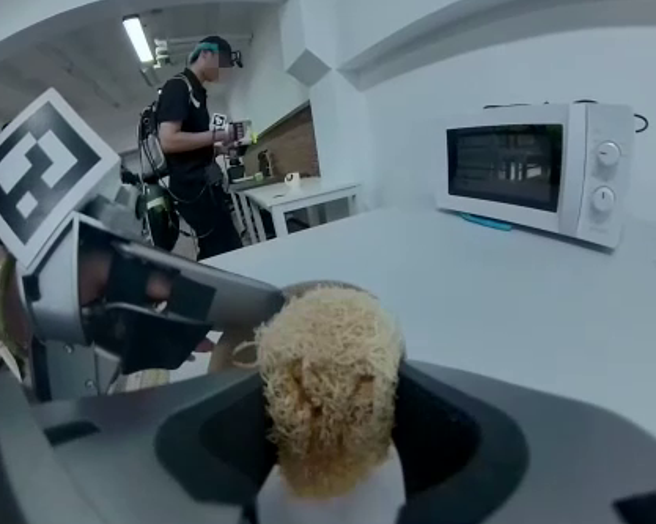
| viewer distance to the spot at [423, 170] | 111.9 cm |
| camera-to-spot at [272, 304] distance | 15.9 cm |
| the spot at [310, 132] minus the spot at [491, 206] depth | 166.8 cm |
| measured depth of the spot at [128, 282] | 10.0 cm |
| the spot at [334, 93] distance from viewpoint | 127.8 cm |
| measured depth of the spot at [260, 132] | 310.8 cm |
